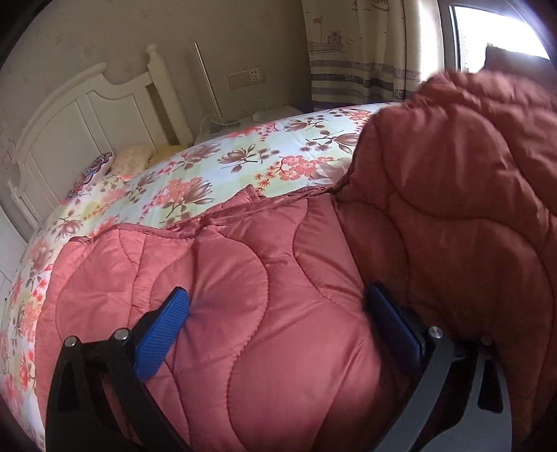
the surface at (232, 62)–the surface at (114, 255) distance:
1.07 m
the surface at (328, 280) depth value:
0.10 m
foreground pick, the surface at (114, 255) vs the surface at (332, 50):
The surface at (114, 255)
